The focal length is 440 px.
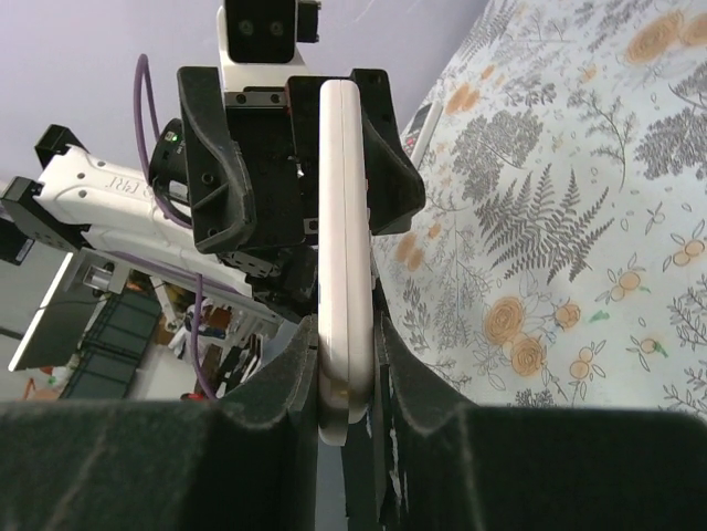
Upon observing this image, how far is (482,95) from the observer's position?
0.525m

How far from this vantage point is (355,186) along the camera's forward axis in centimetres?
14.9

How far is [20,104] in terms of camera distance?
662mm

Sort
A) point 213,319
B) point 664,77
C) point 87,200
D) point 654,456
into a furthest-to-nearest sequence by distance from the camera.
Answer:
point 213,319 → point 87,200 → point 664,77 → point 654,456

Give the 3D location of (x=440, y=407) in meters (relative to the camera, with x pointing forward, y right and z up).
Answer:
(0.074, 0.015, -0.024)

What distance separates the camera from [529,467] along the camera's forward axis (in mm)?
31

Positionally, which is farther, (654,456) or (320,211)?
(320,211)

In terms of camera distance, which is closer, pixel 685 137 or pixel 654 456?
pixel 654 456

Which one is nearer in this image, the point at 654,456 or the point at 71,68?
the point at 654,456

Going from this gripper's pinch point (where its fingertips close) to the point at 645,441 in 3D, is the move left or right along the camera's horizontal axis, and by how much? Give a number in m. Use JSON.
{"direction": "right", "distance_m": 0.023}

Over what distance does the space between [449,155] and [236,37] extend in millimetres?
336

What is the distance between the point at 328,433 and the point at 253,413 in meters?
0.054

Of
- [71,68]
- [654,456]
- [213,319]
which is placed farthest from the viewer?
[213,319]

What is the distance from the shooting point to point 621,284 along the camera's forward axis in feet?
0.856

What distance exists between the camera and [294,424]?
0.061 meters

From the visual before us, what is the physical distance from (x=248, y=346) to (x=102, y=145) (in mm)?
474

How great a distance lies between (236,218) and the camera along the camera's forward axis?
18.4 cm

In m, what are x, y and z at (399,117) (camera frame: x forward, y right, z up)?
(0.734, 0.077, 0.258)

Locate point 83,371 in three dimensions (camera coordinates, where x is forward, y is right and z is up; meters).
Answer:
(2.419, -1.523, -0.567)

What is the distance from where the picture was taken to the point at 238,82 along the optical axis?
0.851 ft

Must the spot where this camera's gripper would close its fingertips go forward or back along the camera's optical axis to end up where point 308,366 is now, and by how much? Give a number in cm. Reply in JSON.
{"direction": "back", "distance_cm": 5.1}

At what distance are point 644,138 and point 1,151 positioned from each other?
2.867ft

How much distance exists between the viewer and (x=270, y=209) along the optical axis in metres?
0.247

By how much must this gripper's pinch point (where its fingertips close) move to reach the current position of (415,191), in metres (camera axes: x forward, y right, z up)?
(0.041, 0.028, 0.053)

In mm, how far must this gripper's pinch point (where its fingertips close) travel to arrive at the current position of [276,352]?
703

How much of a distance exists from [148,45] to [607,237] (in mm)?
667
